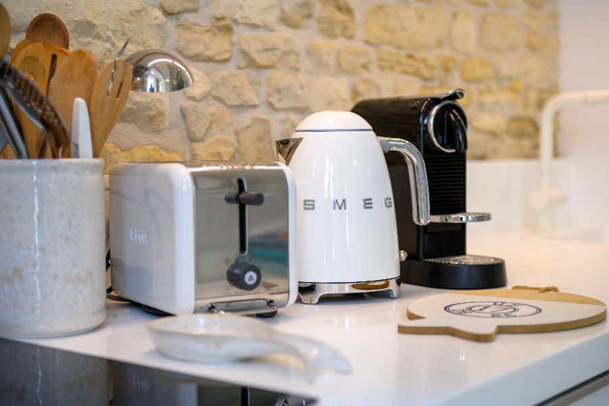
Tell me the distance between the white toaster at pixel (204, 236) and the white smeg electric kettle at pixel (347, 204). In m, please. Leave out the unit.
0.24
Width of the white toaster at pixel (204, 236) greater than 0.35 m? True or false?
false
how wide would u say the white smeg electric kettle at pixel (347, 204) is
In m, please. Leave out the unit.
0.24
